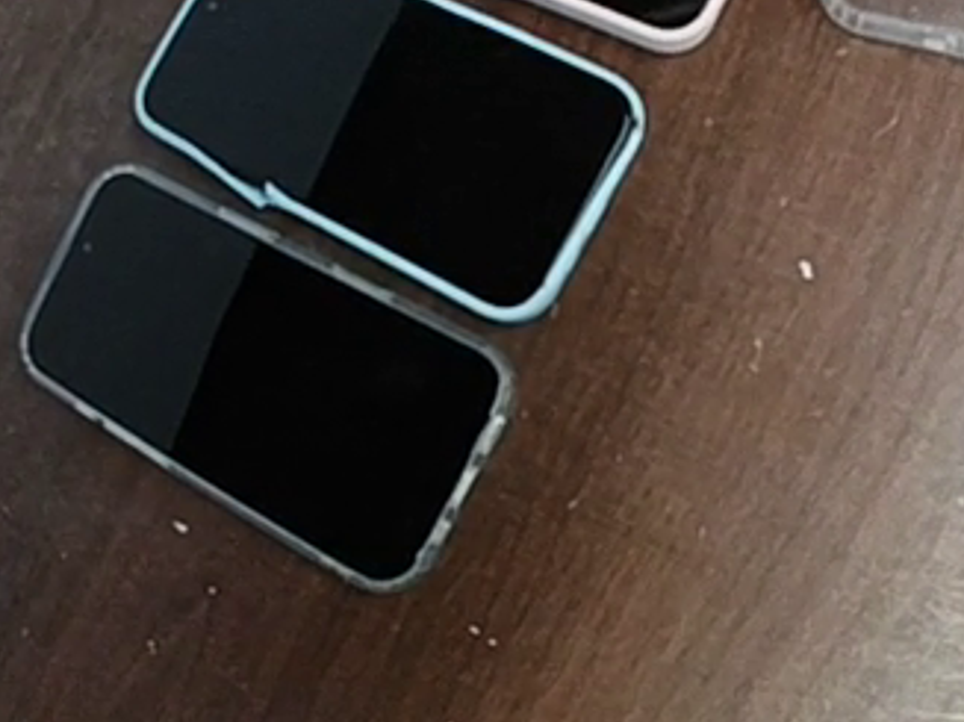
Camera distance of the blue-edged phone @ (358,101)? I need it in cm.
28.5 centimetres, roughly.
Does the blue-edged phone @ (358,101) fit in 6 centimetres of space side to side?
no
